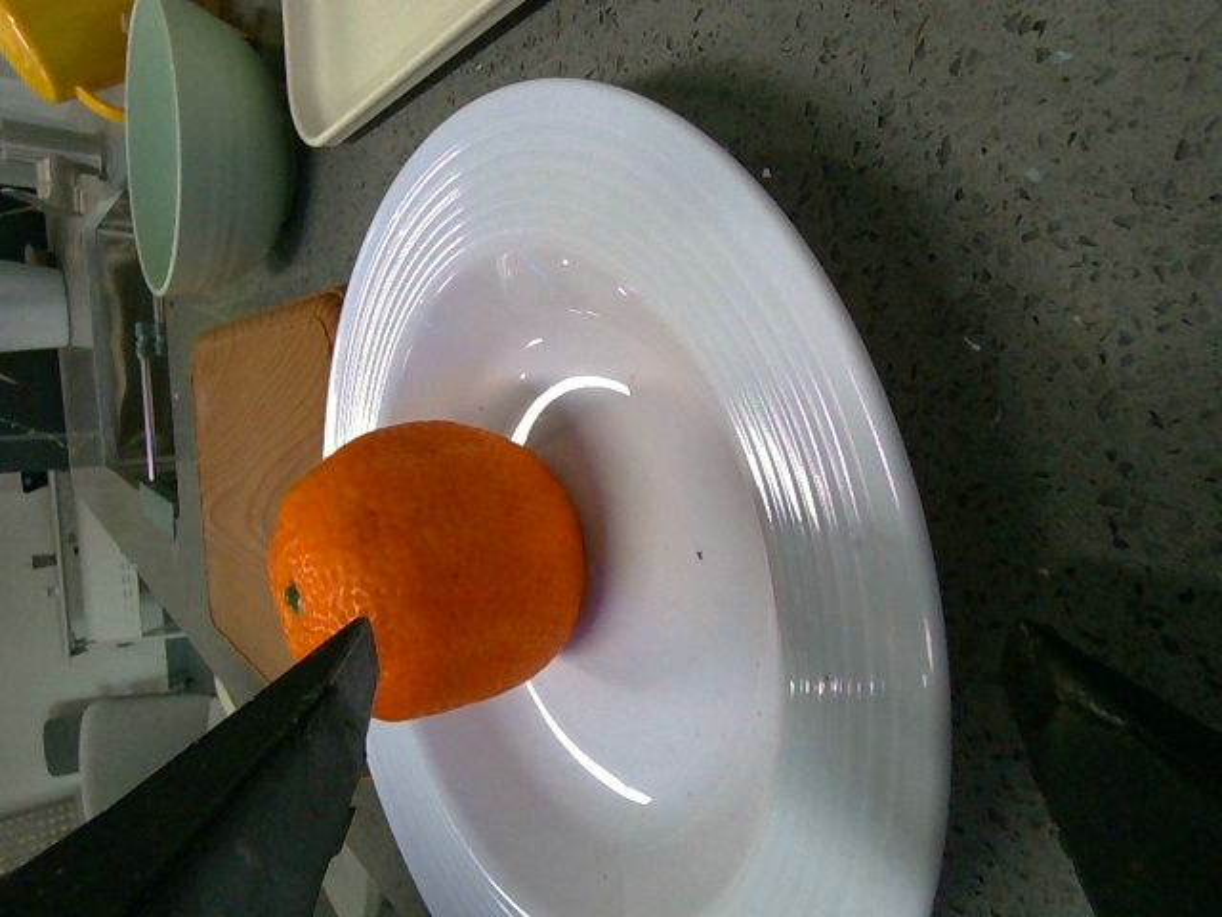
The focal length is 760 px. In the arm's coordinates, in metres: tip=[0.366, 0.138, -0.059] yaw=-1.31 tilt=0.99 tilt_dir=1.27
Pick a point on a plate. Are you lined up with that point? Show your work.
Plate: pixel (764, 440)
Going straight down, the gripper lands at: (785, 612)
Gap right in the image ≈ -0.004 m
Gap up in the image ≈ 0.026 m
Image right, in the arm's axes = (cos(yaw), sin(yaw)) = (cos(-1.31), sin(-1.31)) = (0.258, -0.966)
Image up, in the arm's axes = (-sin(yaw), cos(yaw)) = (0.966, 0.258)
Move = gap right × image right + gap up × image up = -0.004 × (0.258, -0.966) + 0.026 × (0.966, 0.258) = (0.024, 0.011) m
Target = tip + move = (0.366, 0.138) + (0.024, 0.011) = (0.390, 0.149) m
Distance to move = √(0.024² + 0.011²) = 0.026 m
Lined up (within 0.02 m)? 0.026 ≥ 0.02, so no
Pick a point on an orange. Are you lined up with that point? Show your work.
Orange: pixel (430, 575)
Going straight down, the gripper lands at: (785, 612)
Gap right in the image ≈ -0.074 m
Gap up in the image ≈ -0.004 m
Image right, in the arm's axes = (cos(yaw), sin(yaw)) = (cos(-1.31), sin(-1.31)) = (0.258, -0.966)
Image up, in the arm's axes = (-sin(yaw), cos(yaw)) = (0.966, 0.258)
Move = gap right × image right + gap up × image up = -0.074 × (0.258, -0.966) + (-0.004) × (0.966, 0.258) = (-0.023, 0.070) m
Target = tip + move = (0.366, 0.138) + (-0.023, 0.070) = (0.343, 0.208) m
Distance to move = √((-0.023)² + 0.070²) = 0.074 m
Lined up (within 0.02 m)? 0.074 ≥ 0.02, so no
